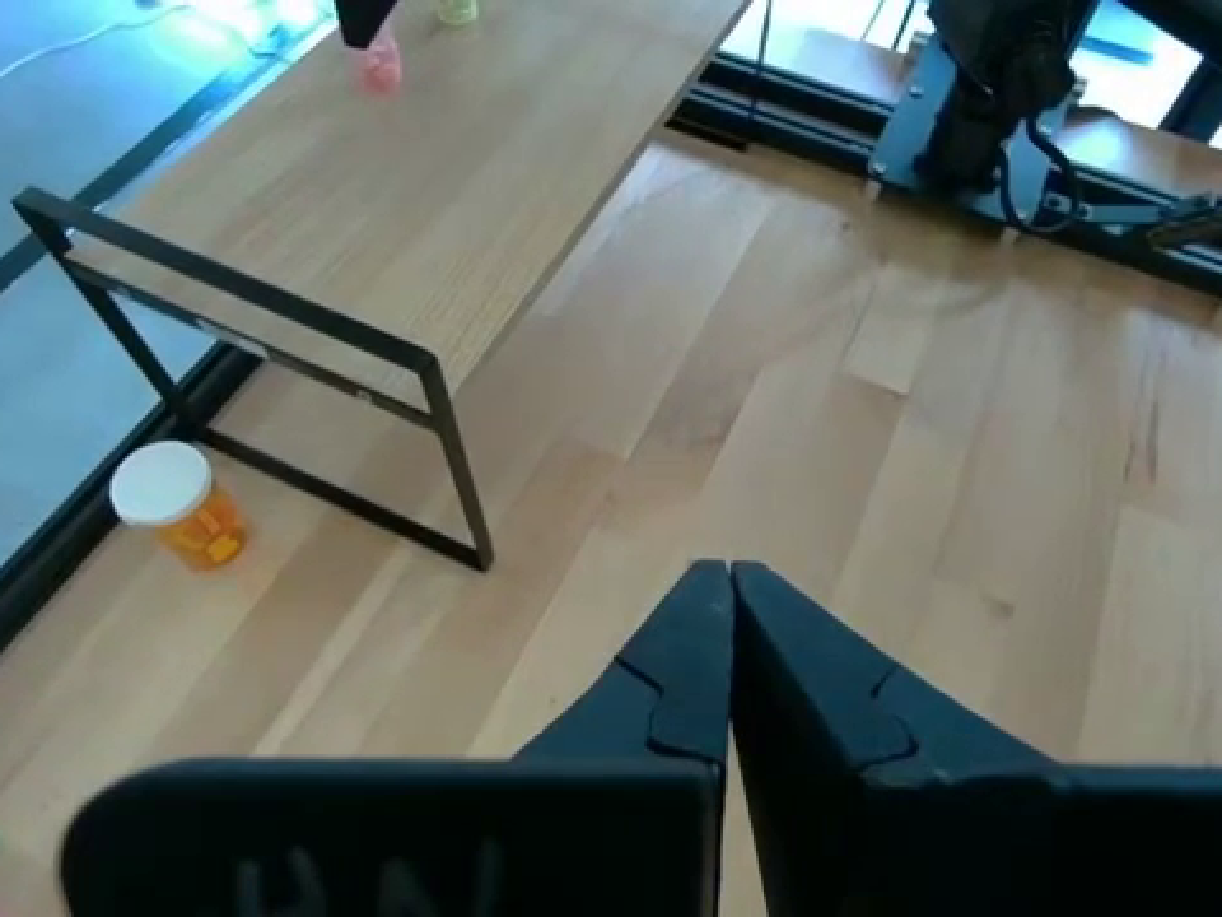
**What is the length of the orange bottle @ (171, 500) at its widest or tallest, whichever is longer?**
0.073 m

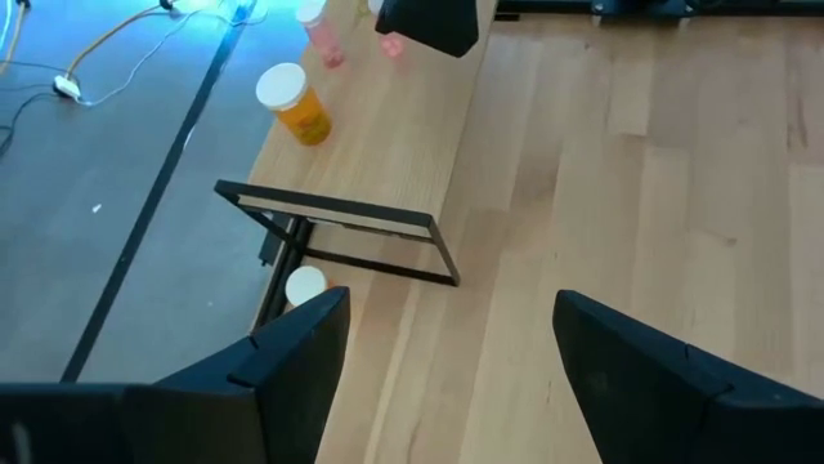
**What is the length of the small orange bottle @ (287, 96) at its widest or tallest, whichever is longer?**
0.076 m

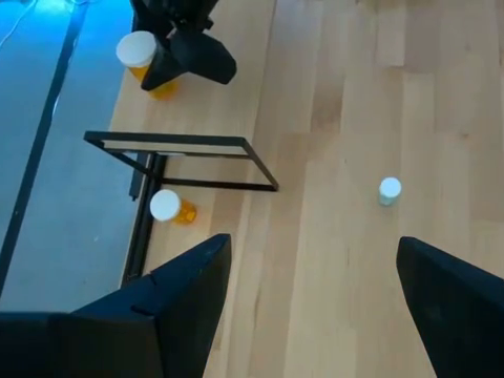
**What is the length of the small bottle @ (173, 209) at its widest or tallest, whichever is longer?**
0.072 m

